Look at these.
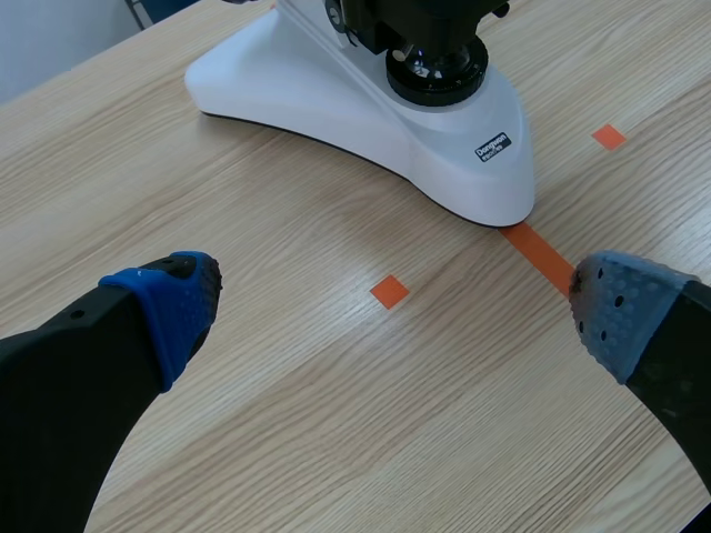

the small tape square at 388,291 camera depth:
301 mm
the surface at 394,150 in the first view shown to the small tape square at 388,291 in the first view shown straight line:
97 mm
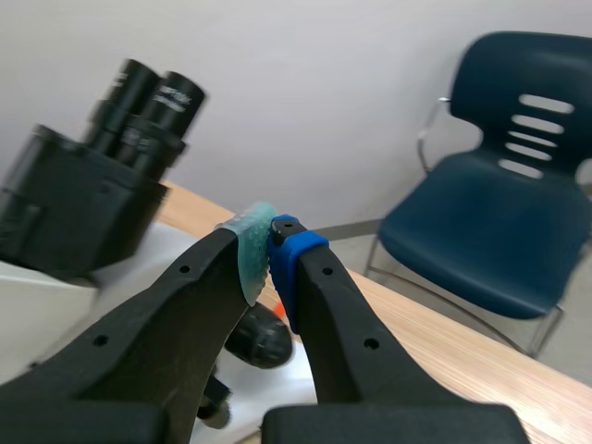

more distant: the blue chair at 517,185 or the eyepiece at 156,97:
the blue chair
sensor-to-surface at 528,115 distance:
922 mm
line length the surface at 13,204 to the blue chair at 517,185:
1130 mm
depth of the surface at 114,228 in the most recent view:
199 mm
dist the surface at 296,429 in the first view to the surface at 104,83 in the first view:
382 mm
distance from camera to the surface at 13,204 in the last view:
187 mm
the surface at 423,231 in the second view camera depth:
944 mm
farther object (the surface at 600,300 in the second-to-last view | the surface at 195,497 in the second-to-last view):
the surface at 195,497 in the second-to-last view
